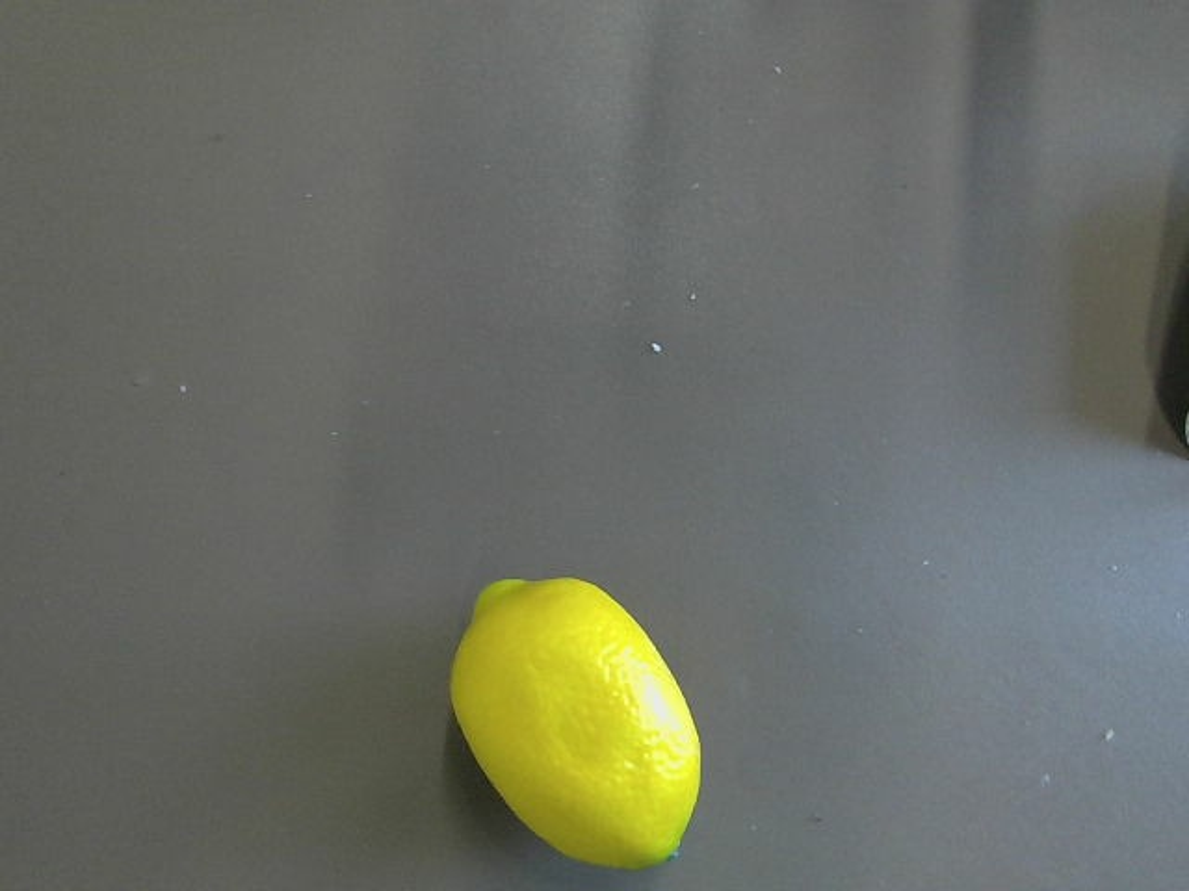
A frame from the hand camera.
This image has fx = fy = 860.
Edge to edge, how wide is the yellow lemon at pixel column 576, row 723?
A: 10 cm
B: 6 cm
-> B
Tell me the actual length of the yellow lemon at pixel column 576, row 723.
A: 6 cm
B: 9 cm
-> B
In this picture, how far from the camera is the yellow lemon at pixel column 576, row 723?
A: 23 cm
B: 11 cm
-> A
